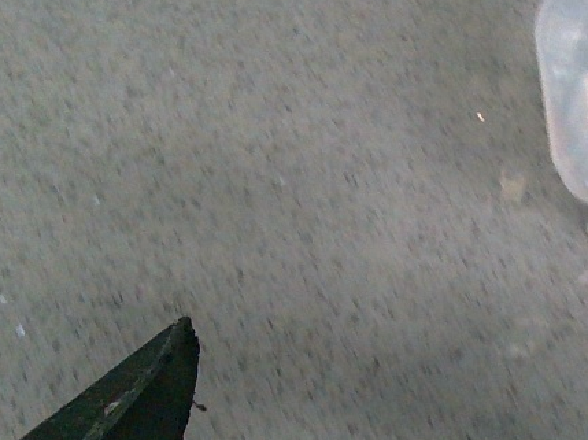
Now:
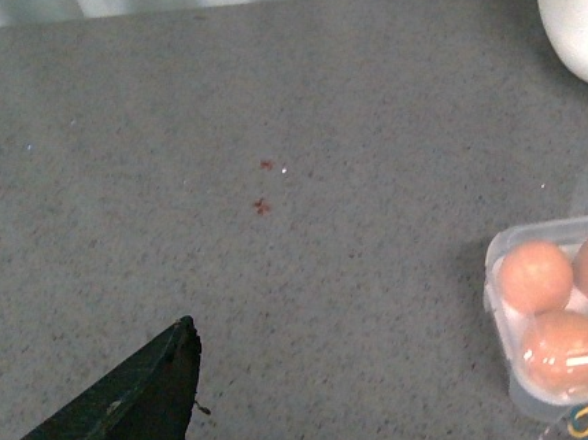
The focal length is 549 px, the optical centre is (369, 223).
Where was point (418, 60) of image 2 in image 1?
out of view
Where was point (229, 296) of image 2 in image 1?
[239, 61]
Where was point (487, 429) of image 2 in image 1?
[552, 268]
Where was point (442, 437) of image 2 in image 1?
[492, 268]
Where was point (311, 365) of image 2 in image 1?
[334, 156]
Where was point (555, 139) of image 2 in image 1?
out of view
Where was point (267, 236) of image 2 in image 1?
out of view
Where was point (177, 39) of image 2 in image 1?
out of view
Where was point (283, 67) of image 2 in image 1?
out of view
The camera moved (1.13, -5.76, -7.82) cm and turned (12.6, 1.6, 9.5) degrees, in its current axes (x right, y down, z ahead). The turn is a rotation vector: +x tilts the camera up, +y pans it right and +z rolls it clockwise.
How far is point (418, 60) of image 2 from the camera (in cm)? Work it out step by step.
In image 1: out of view, so can't triangulate
Depth by eye ≈ 55.0 cm
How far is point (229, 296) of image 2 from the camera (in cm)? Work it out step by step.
In image 1: (239, 61)
Lens distortion: small
Corrected for the turn = (239, 61) rotated by (-12.6, -1.6, -9.5) degrees = (213, 209)
Disparity in y = 209 − 296 = -87 px
Pixels from centre = 209 − 223 = -14 px
Depth = (focal length × move down − pixels from centre × move ahead) / disparity = (549 × (-5.76) − (-14) × (-7.82)) / (-87) = (-3162.24 − 109.48) / (-87) = -3271.72 / (-87) = 37.6 cm
